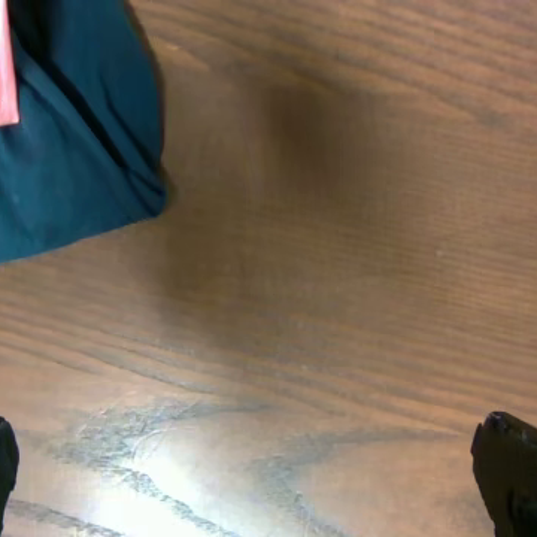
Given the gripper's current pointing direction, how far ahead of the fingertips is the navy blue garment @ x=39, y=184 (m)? roughly 0.141 m
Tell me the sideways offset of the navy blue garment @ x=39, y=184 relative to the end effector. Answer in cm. 9.3 cm left
